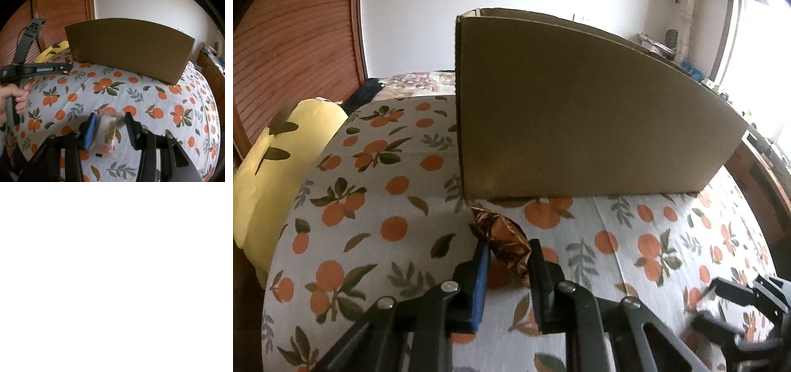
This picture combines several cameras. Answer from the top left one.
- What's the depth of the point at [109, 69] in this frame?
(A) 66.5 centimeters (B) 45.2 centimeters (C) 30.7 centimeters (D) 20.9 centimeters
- D
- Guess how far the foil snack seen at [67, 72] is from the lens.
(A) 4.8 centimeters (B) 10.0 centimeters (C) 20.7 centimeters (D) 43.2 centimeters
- C
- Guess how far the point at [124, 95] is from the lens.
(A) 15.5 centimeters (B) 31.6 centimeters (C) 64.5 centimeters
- A
